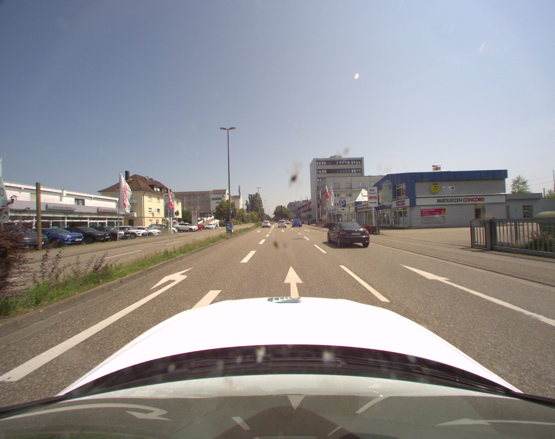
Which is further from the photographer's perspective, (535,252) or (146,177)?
(146,177)

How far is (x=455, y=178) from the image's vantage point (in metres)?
24.5

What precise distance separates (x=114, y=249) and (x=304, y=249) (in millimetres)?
13640

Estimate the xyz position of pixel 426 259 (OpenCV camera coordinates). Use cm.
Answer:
(523, 148, 747)

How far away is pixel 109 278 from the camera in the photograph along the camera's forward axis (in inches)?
200

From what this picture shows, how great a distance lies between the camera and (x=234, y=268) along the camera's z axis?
6.73 meters

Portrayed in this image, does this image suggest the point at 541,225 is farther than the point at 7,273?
Yes

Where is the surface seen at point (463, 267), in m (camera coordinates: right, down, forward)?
(5.43, 1.46, 6.20)

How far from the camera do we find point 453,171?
24.5 m

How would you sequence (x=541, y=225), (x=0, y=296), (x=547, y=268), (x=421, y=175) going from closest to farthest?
(x=0, y=296) → (x=547, y=268) → (x=541, y=225) → (x=421, y=175)

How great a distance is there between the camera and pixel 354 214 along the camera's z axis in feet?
137

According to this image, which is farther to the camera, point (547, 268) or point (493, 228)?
point (493, 228)

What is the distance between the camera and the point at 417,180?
970 inches

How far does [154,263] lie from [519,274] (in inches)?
405

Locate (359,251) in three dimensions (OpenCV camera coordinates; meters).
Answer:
(3.69, 1.55, 9.83)

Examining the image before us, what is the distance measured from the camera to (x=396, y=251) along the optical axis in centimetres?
944

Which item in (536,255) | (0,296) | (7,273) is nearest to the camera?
(0,296)

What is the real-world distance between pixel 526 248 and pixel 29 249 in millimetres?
13555

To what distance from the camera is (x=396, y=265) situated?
6775 millimetres

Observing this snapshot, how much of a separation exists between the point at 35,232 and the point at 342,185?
213ft

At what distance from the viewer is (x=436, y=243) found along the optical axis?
36.0 feet

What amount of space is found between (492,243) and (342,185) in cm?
5692

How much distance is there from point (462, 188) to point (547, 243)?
22.2 meters
